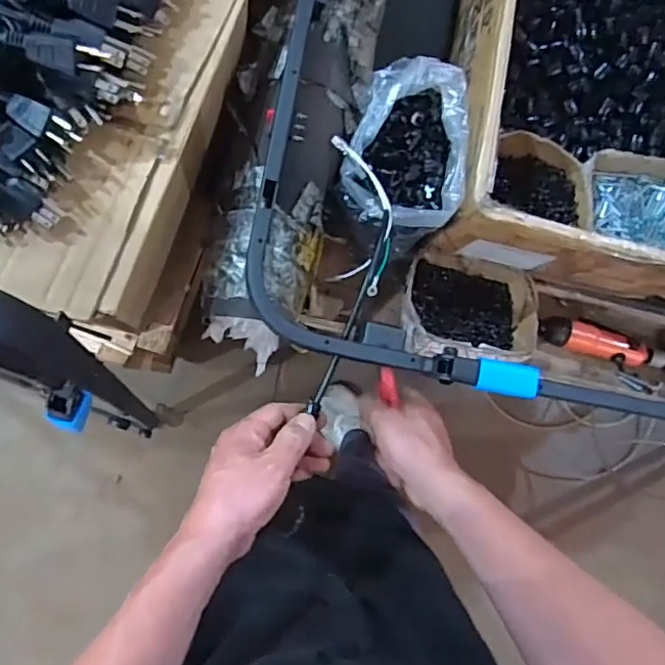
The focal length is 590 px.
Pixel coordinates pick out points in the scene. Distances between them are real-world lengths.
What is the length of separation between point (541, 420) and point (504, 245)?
1007 mm

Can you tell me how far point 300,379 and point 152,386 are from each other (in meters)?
0.343

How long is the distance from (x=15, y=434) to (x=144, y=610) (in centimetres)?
111.9

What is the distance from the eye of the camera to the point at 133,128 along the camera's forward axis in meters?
0.501

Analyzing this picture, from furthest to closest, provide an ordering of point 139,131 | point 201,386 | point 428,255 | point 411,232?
point 201,386, point 428,255, point 411,232, point 139,131

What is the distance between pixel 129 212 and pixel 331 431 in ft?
3.159

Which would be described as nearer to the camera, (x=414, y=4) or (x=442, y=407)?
(x=414, y=4)

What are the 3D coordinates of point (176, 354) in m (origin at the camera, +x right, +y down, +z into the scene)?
(-0.355, 0.048, 1.333)

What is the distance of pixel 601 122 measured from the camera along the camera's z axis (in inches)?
31.79

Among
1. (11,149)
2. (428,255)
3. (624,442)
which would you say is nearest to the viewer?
(11,149)

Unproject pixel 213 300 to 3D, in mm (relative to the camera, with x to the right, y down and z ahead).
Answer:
(-115, -32, 561)

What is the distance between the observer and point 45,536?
1371 millimetres

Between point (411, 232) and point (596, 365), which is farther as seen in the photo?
point (596, 365)

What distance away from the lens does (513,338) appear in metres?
0.784

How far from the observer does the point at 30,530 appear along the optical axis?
1.368 metres

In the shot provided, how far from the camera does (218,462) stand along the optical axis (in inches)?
18.99

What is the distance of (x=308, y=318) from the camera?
75.7 centimetres

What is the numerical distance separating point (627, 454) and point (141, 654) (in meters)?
1.522

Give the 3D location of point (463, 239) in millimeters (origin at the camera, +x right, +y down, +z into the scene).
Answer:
(155, -111, 697)

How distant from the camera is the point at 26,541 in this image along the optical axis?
1.363 m

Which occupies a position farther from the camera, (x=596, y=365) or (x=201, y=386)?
(x=201, y=386)

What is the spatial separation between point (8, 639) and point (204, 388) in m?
0.693

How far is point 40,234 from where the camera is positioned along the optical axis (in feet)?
1.555
